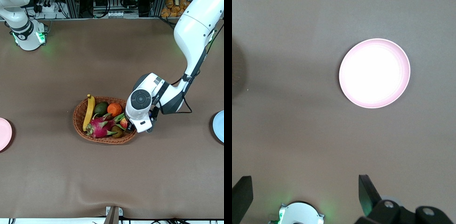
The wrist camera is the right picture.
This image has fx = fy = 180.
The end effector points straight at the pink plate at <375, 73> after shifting 7 in to the right and 5 in up.
